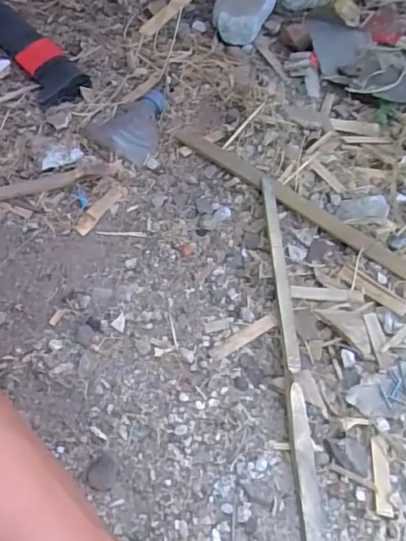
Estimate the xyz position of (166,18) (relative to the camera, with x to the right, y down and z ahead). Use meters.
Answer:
(-0.058, -0.407, 0.805)

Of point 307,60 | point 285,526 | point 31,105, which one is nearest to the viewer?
point 285,526

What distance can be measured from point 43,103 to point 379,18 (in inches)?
22.82

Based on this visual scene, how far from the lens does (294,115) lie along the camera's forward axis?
2.221ft

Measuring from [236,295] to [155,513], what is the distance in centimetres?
21.0

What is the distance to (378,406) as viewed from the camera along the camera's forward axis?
483 millimetres

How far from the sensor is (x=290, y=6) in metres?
0.86

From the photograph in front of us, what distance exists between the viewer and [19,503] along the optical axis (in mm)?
316

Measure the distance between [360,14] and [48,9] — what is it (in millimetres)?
525

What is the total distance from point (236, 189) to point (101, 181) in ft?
0.53

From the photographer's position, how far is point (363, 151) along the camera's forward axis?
65.5 centimetres

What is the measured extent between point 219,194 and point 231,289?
13.2cm

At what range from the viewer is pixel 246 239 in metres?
0.58

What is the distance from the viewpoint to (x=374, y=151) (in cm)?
65.8

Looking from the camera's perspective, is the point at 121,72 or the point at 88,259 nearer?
the point at 88,259

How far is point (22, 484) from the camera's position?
1.045 ft

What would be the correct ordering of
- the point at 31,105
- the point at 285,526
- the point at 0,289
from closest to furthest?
the point at 285,526, the point at 0,289, the point at 31,105

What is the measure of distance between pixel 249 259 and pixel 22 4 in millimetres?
602

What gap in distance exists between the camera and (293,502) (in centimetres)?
44.6

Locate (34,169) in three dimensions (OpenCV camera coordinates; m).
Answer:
(-0.200, -0.120, 0.608)

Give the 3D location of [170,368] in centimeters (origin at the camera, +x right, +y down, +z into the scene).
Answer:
(-3.0, 8.9, 50.4)

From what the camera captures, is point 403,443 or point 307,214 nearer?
point 403,443

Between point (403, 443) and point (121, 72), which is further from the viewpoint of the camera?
point (121, 72)
